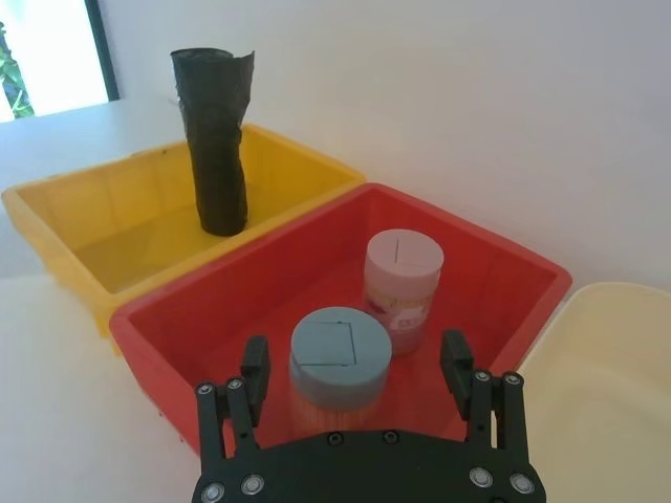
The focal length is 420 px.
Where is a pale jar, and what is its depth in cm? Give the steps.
Location: (403, 278)
Edges: (364, 282), (432, 299)
Span in the image = √((432 − 364)² + (299 − 282)²) = 70 px
True span ≈ 4.6 cm
Depth = focal length × true span ÷ span in the image = 420 × 4.6 ÷ 70 = 27.6 cm
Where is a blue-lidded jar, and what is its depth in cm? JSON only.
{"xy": [342, 352], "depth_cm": 19.9}
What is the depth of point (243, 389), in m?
0.14
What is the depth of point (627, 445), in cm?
25.9
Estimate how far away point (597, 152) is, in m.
0.30
